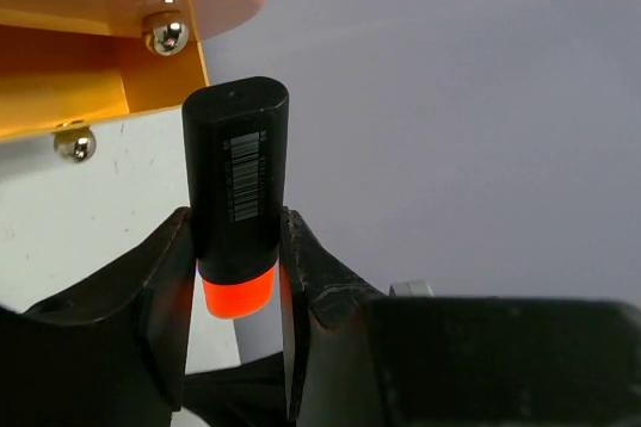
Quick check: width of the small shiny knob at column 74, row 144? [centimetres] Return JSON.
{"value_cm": 2.2}
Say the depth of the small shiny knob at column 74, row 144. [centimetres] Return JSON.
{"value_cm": 25.8}
